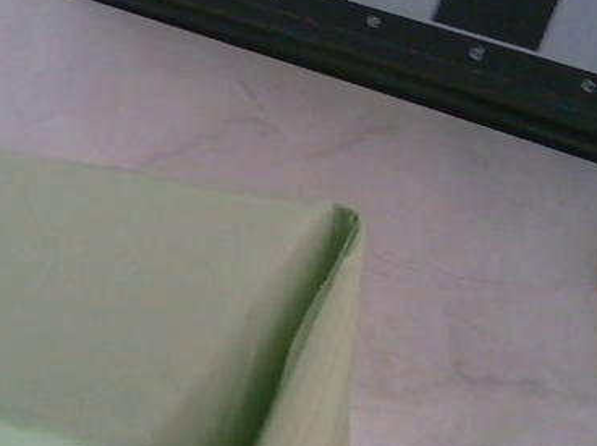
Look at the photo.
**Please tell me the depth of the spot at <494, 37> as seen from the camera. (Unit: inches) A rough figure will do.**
about 9 in

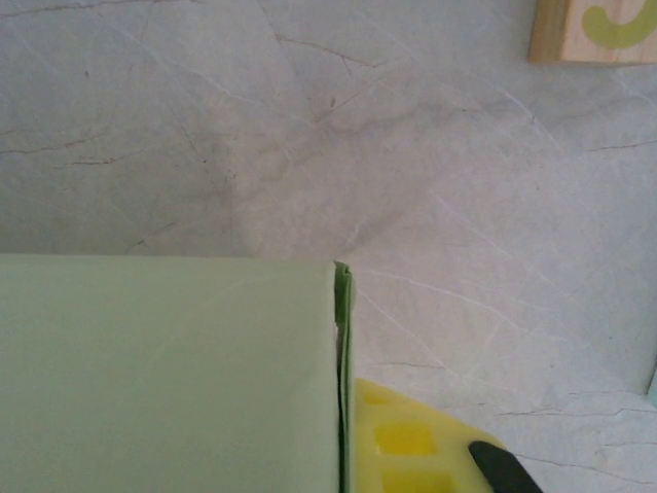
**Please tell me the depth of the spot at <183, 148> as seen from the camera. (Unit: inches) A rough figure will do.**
about 4 in

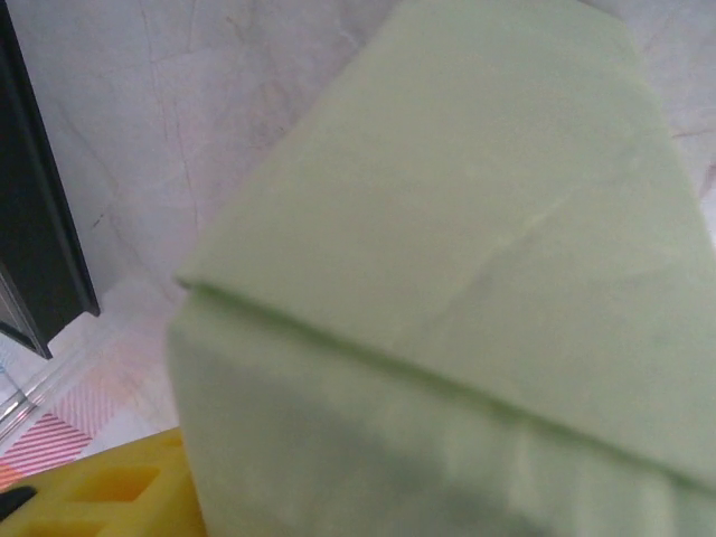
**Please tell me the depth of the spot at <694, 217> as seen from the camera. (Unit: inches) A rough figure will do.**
about 4 in

